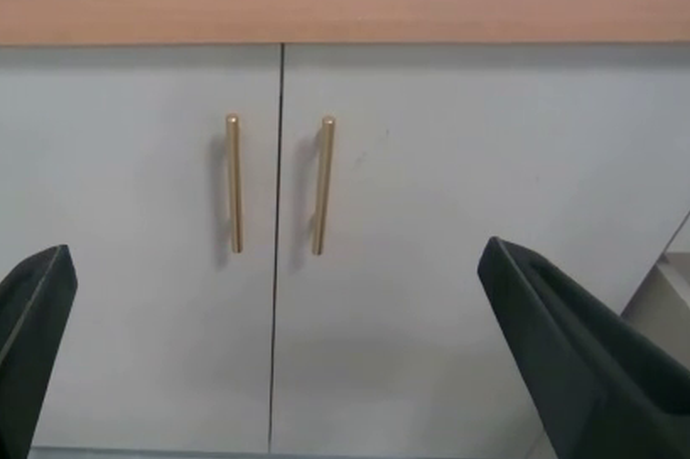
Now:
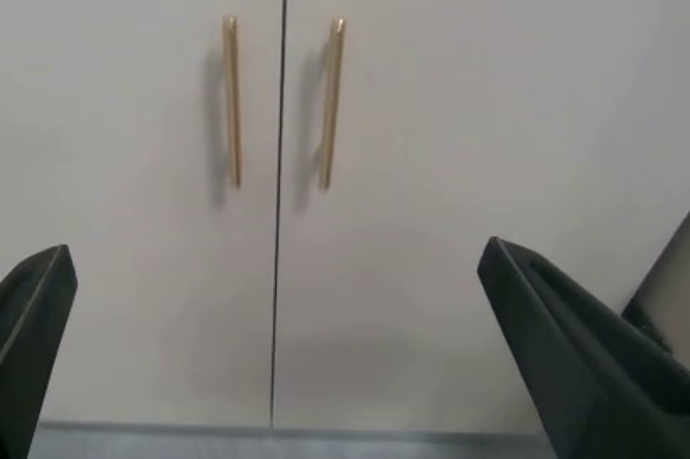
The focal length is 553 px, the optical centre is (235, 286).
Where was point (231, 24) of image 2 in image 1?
[234, 122]
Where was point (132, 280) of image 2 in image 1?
[140, 325]
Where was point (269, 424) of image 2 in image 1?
[267, 448]
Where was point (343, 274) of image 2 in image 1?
[335, 320]
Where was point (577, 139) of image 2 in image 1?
[548, 209]
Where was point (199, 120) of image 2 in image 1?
[204, 192]
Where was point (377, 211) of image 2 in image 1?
[366, 268]
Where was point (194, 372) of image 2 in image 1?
[197, 404]
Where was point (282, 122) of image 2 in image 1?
[279, 193]
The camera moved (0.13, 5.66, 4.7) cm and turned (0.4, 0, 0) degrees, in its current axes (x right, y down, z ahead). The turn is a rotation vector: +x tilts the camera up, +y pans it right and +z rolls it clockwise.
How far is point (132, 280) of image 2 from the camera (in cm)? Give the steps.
In image 1: (140, 325)
Lens distortion: small
Corrected for the turn = (140, 325) rotated by (-0.4, 0, 0) degrees = (140, 329)
Disparity in y = 329 - 280 = 49 px
Pixels from centre = 329 - 286 = 43 px
Depth = (focal length * move down - pixels from centre * move ahead) / disparity = (553 * 5.66 - 43 * 4.7) / 49 = (3129.98 - 202.1) / 49 = 2927.88 / 49 = 59.8 cm
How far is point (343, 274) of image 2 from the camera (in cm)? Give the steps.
In image 1: (335, 320)
Lens distortion: small
Corrected for the turn = (335, 320) rotated by (-0.4, 0, 0) degrees = (335, 324)
Disparity in y = 324 - 274 = 50 px
Pixels from centre = 324 - 286 = 38 px
Depth = (focal length * move down - pixels from centre * move ahead) / disparity = (553 * 5.66 - 38 * 4.7) / 50 = (3129.98 - 178.6) / 50 = 2951.38 / 50 = 59.0 cm
